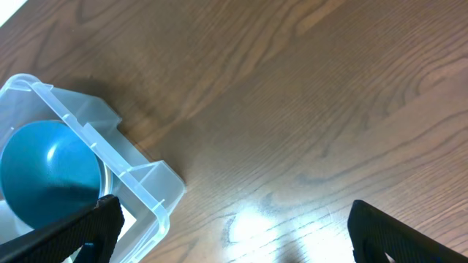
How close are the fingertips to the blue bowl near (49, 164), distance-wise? About 44.2 centimeters.
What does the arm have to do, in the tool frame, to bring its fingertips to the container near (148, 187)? 11.4 centimeters to the left; 13.2 centimeters down; 18.7 centimeters forward.
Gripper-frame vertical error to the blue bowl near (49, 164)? 14.9 centimeters down.
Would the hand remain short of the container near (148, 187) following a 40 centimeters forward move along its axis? No.
